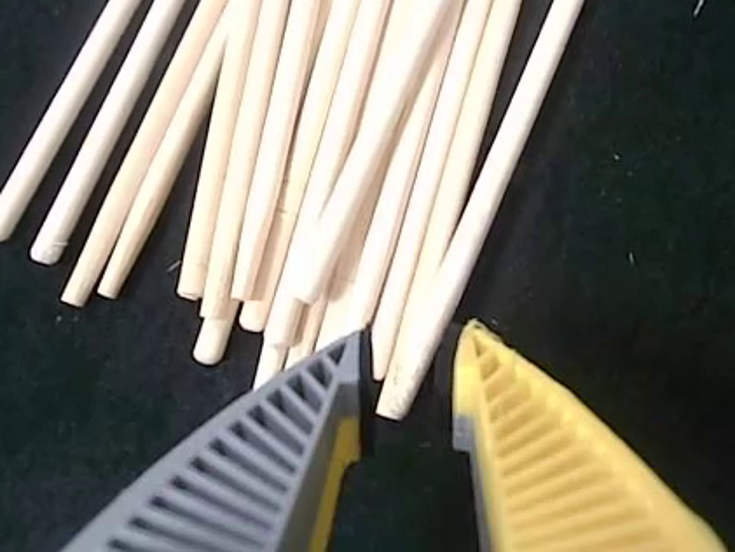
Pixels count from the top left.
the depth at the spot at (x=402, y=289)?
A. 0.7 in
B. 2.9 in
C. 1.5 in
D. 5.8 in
D.
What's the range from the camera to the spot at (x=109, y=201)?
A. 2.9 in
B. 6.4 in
B.
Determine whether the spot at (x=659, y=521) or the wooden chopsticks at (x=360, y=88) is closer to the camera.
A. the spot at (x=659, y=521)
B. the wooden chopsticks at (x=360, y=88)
A.
